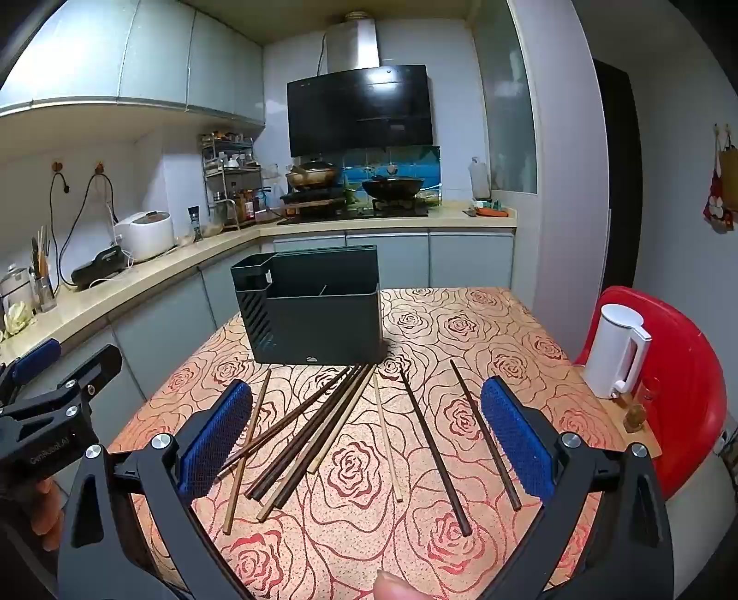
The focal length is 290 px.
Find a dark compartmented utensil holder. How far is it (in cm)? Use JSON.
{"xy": [311, 307], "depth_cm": 38.4}
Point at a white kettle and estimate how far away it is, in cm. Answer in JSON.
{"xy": [603, 378], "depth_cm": 52.6}
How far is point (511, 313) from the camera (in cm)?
52.4
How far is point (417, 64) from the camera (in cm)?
124.8
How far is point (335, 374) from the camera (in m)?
0.401
